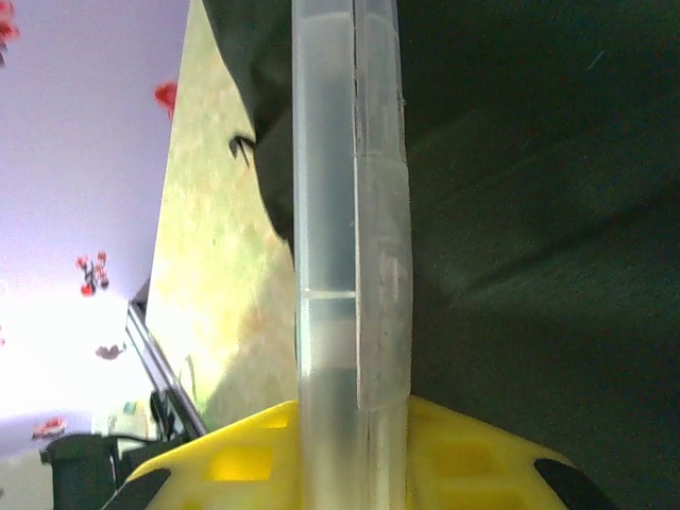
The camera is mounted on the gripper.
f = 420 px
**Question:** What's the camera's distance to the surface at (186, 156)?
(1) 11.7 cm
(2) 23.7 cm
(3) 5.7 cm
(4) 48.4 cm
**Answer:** (4)

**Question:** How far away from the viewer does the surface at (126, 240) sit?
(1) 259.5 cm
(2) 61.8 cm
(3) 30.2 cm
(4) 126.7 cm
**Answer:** (2)

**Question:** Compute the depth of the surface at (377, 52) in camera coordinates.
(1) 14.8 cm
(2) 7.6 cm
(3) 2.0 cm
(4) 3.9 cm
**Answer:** (2)

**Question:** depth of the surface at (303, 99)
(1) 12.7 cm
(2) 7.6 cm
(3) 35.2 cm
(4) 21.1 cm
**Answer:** (2)

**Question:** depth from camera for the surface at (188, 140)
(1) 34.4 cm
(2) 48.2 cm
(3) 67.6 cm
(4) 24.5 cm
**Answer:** (2)

